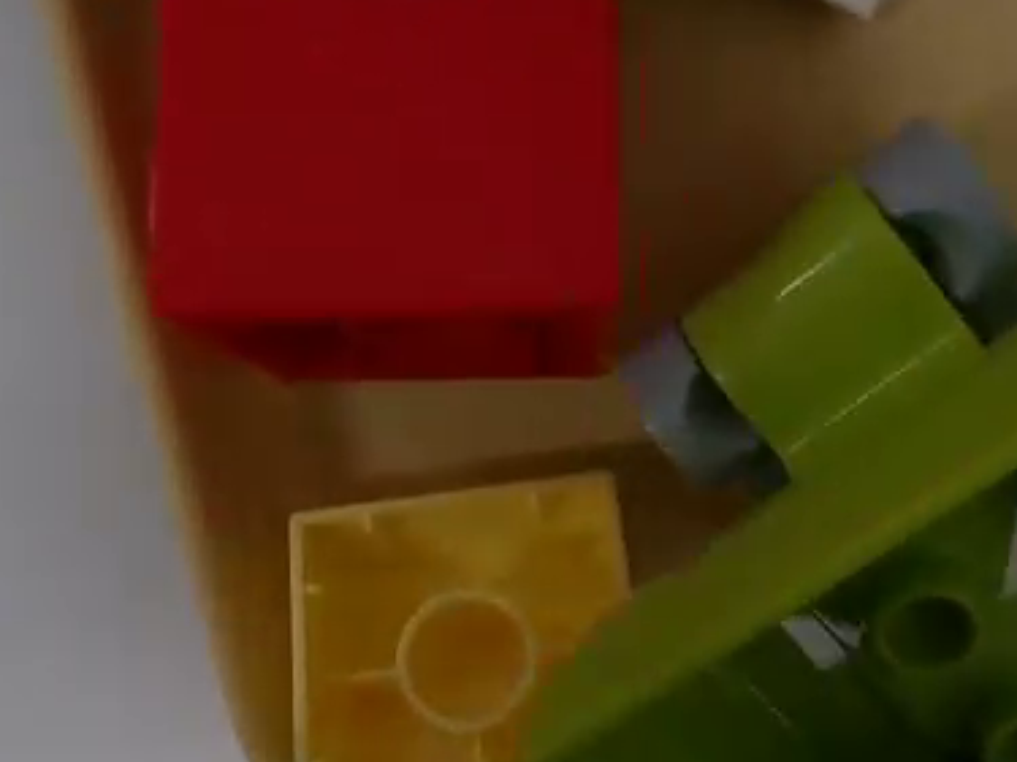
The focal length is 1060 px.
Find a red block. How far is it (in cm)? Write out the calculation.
Pixel: (386, 120)
Edge pixels: (158, 138), (616, 138)
Size in the image = 616 - 158 = 458 px
Real size ≈ 3.1 cm
Depth = focal length × real size / size in the image = 1060 × 3.1 / 458 = 7.2 cm
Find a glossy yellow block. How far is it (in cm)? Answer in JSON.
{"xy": [440, 603], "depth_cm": 9.9}
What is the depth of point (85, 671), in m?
0.120
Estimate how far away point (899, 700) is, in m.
0.088
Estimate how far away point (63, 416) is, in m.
0.109
